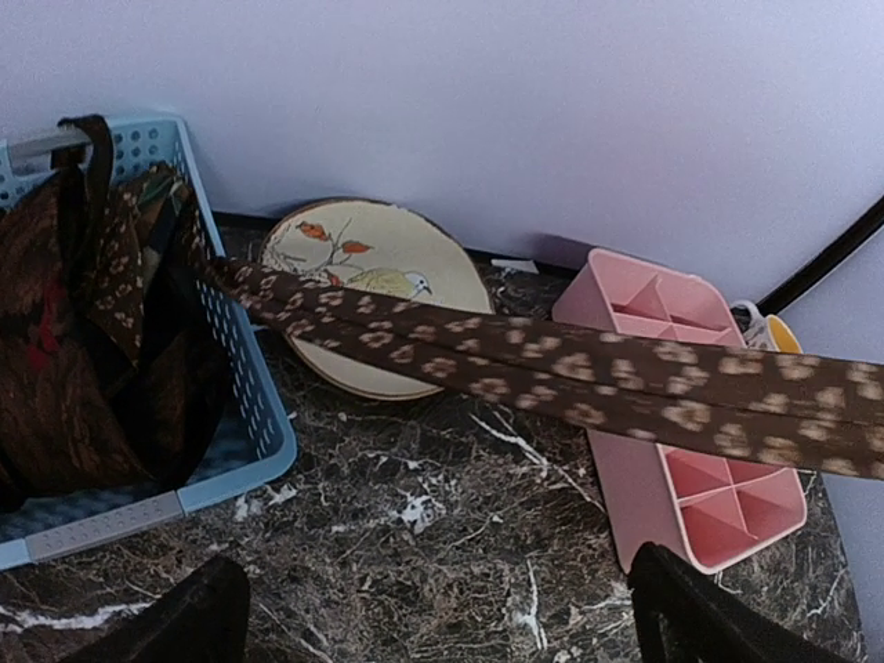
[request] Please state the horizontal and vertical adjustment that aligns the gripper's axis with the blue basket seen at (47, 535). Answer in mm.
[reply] Left: 169 mm, down: 53 mm.
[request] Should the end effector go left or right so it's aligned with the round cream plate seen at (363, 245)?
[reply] Left.
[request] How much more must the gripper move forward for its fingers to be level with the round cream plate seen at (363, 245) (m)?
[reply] 0.347 m.
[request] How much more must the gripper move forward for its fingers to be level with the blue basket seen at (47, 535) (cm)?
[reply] 3.5 cm.
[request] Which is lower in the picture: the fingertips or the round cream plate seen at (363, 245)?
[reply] The fingertips.
